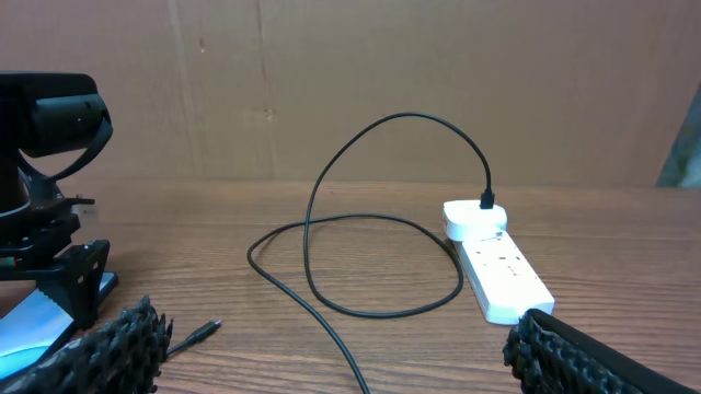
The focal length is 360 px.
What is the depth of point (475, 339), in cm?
31.3
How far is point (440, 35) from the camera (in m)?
0.52
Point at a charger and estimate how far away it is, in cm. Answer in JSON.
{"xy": [509, 289], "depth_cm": 33.8}
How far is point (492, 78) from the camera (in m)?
0.54
